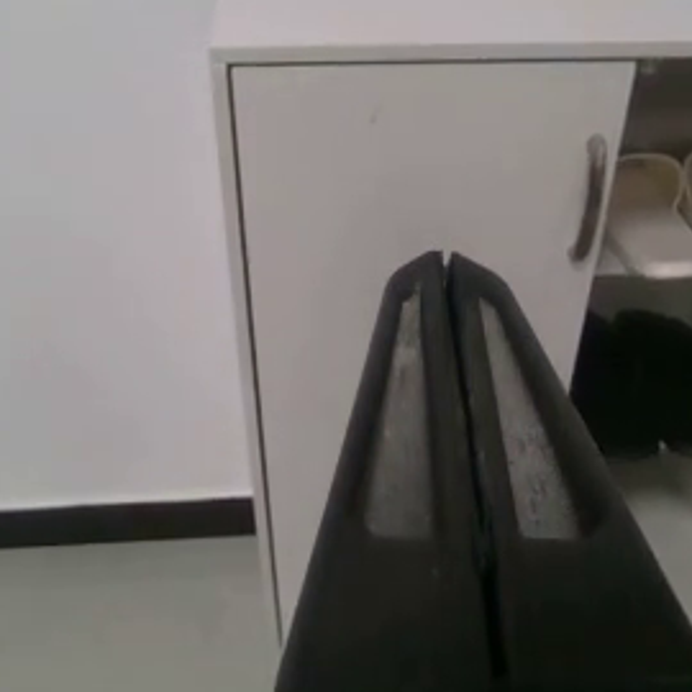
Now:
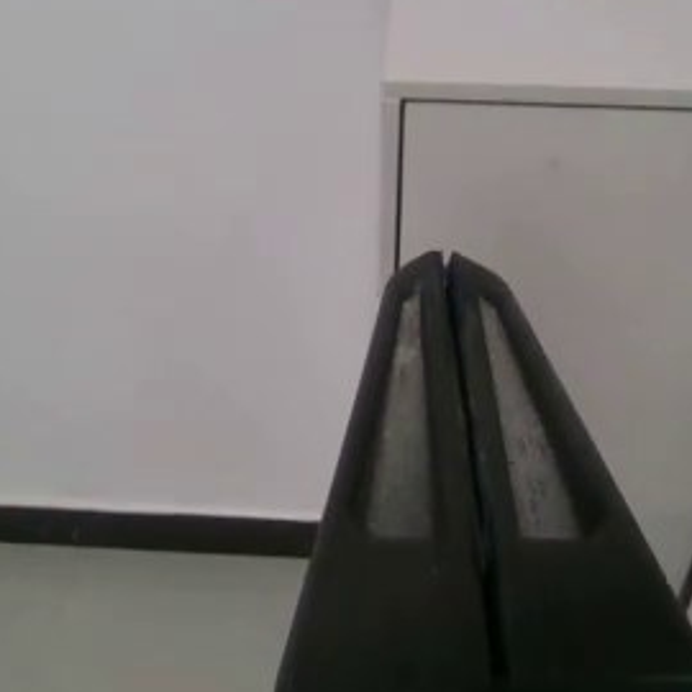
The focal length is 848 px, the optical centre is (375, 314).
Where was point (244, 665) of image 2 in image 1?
[149, 650]
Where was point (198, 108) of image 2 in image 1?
[53, 97]
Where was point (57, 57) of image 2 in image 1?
out of view
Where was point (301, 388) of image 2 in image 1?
[183, 371]
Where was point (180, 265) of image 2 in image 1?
[50, 255]
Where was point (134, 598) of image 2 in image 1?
[32, 598]
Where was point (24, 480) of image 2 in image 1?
out of view
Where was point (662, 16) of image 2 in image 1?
out of view
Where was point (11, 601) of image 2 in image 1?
out of view
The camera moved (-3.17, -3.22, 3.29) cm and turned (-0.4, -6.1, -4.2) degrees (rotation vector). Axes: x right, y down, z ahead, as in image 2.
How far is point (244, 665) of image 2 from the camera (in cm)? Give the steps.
Same point in image 1: (149, 650)
Lens distortion: small
With the camera's turn undone = (149, 650) rotated by (0.4, 6.1, 4.2) degrees = (221, 622)
Parallax in y = 622 - 665 = -43 px
Pixels from centre = 622 - 314 = 308 px
Depth = (focal length * move down - pixels from centre * move ahead) / parallax = (848 * (-3.22) - 308 * 3.29) / (-43) = (-2730.56 - 1013.32) / (-43) = -3743.88 / (-43) = 87.1 cm
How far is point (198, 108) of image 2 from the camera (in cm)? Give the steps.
Same point in image 1: (53, 97)
Lens distortion: small
With the camera's turn undone = (53, 97) rotated by (0.4, 6.1, 4.2) degrees = (168, 79)
Parallax in x = 168 - 198 = -30 px
Pixels from centre = 168 - 375 = -207 px
Depth = (focal length * move right - pixels from centre * move ahead) / parallax = (848 * (-3.17) - (-207) * 3.29) / (-30) = (-2688.16 - (-681.03)) / (-30) = -2007.13 / (-30) = 66.9 cm
